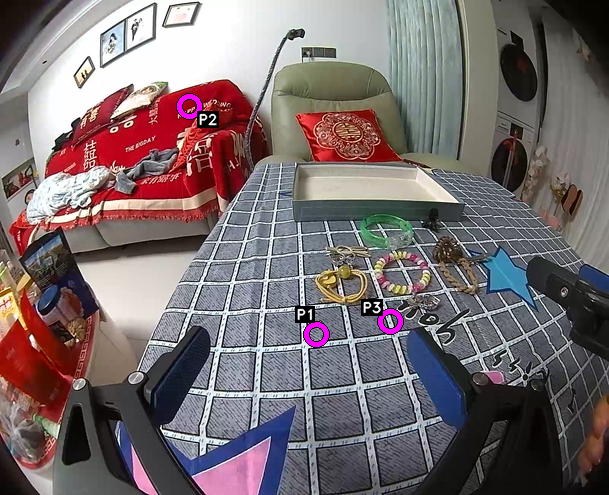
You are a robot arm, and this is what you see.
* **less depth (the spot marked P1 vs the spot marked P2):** The spot marked P1.
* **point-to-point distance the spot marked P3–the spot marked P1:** 6.9 centimetres.
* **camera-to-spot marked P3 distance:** 20.1 centimetres.
